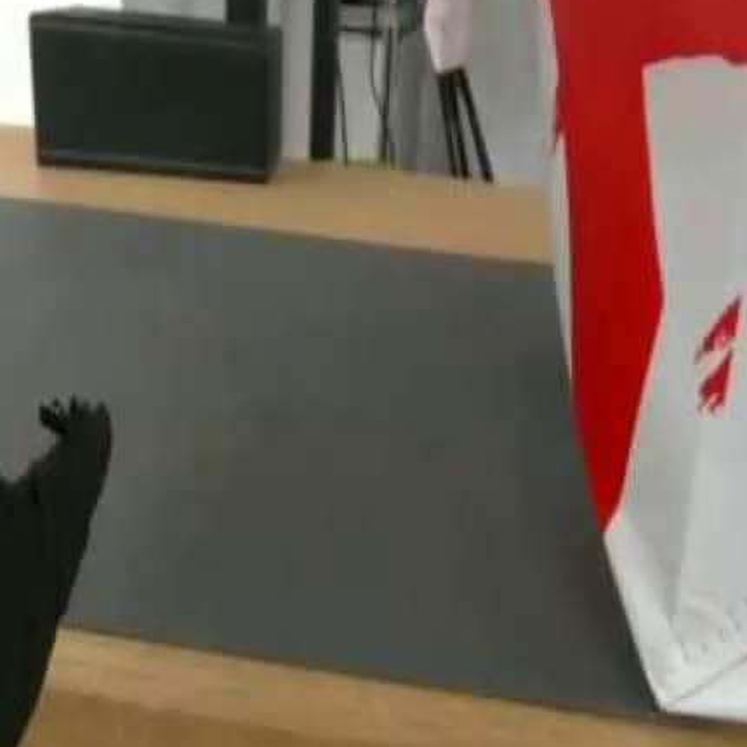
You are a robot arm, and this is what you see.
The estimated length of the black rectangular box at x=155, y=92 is 21.0 centimeters.
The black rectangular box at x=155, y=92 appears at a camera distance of 72.4 centimeters.
